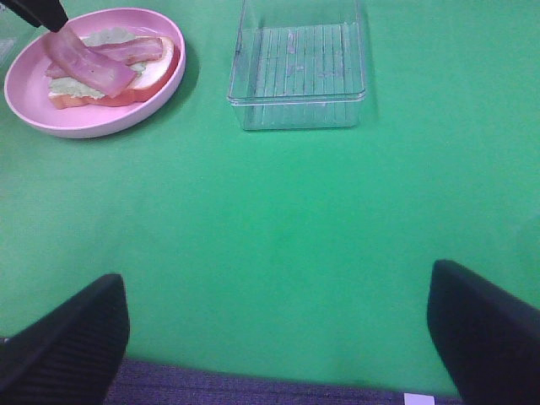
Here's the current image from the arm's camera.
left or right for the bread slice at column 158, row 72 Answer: Left.
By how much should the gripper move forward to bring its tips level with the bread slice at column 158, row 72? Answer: 38.7 centimetres.
